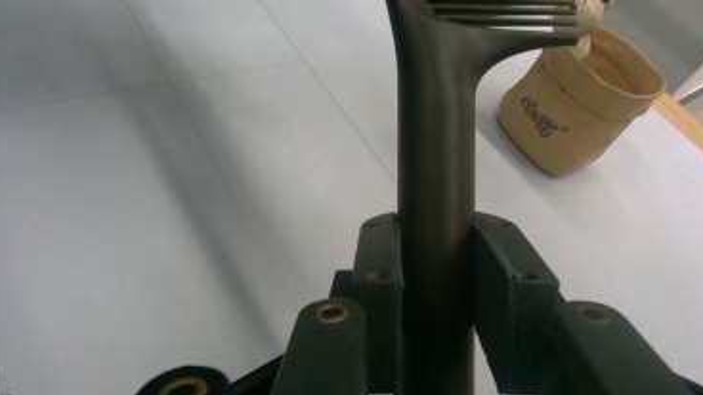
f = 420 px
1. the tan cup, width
Best guess: 7.1 cm.
